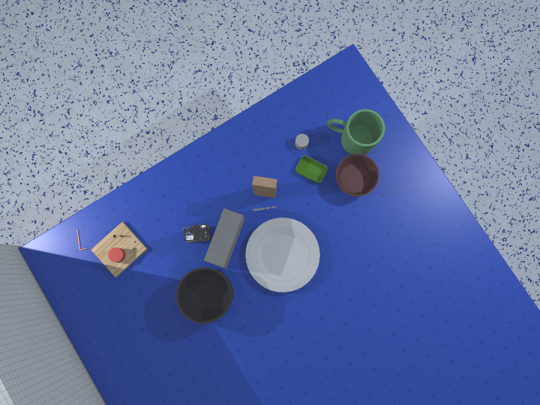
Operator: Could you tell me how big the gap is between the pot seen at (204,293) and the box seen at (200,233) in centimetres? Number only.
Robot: 6.1
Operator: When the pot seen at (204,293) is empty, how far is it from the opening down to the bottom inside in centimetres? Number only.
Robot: 6.0
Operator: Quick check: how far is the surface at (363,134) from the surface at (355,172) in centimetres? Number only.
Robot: 9.6
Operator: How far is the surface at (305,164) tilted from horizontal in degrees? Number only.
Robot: 1
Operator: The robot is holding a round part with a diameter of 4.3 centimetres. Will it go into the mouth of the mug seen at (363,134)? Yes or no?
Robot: Yes
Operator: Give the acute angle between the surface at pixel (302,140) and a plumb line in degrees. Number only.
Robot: 90
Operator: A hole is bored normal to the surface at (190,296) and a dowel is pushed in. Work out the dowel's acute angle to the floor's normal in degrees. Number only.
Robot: 0
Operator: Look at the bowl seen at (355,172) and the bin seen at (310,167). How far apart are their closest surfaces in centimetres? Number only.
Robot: 2.4
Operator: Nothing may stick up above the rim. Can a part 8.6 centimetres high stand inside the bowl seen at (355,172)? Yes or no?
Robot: No
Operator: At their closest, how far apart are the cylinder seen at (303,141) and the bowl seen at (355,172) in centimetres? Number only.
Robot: 8.7
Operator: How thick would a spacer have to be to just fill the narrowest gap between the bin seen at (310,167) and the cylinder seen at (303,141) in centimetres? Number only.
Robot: 1.8
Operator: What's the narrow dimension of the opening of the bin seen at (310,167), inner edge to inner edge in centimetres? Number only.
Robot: 4.0
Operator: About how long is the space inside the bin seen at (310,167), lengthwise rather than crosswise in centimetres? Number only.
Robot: 6.4
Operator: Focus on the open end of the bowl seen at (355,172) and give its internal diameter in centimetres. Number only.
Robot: 9.4
